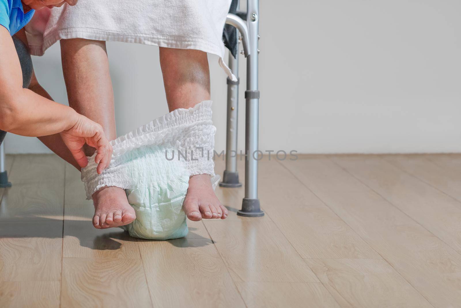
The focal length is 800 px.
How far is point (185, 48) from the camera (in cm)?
195.8
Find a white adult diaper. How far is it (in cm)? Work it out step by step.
Position in the image: (159, 170)
Edges: (122, 227), (209, 100)
Size in the image = √((209 − 122)² + (227 − 100)²) = 154 px
Physical size ≈ 37.0 cm
Distance = focal length × physical size / size in the image = 800 × 37.0 / 154 = 192.2 cm
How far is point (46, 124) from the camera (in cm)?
167.9
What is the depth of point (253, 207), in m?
2.18
